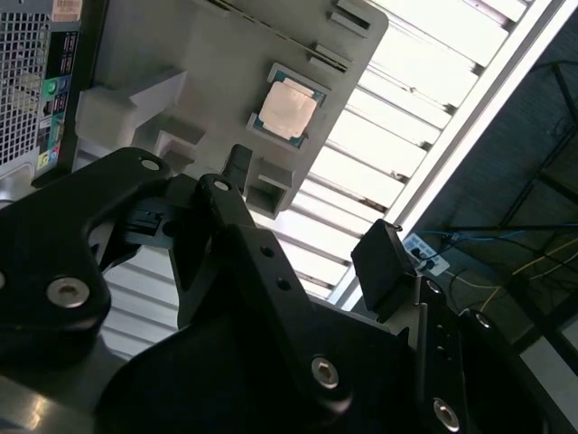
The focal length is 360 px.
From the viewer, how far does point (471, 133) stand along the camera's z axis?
34.6 cm

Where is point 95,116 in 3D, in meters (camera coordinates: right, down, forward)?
(-0.108, -0.056, 0.200)

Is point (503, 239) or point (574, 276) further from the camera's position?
point (574, 276)

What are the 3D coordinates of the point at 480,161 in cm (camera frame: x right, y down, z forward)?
(66.4, -18.5, 121.9)

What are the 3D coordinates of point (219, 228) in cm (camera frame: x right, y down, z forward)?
(-1.7, 0.3, 9.2)

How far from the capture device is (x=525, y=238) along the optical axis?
4.410ft

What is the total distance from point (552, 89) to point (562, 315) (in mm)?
954

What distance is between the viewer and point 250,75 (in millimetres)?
319

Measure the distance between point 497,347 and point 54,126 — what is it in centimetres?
36.4

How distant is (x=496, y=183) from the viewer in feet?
4.131

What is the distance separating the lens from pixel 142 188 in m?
0.093

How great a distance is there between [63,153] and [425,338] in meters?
0.371

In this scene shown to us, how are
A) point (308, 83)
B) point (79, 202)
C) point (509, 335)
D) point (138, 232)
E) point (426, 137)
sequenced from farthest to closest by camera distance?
point (509, 335), point (426, 137), point (308, 83), point (138, 232), point (79, 202)

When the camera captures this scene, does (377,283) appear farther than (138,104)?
No

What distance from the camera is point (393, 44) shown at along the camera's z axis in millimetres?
312

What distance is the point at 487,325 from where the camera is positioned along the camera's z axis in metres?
0.108

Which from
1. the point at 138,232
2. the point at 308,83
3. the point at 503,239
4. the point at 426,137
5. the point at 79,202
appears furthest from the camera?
the point at 503,239

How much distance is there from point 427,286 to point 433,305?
0.012 metres

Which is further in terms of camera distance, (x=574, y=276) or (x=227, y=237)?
(x=574, y=276)

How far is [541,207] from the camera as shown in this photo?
1.285m

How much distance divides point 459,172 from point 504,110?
234 mm

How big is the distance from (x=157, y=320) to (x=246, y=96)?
319 millimetres

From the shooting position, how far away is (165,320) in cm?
47.3
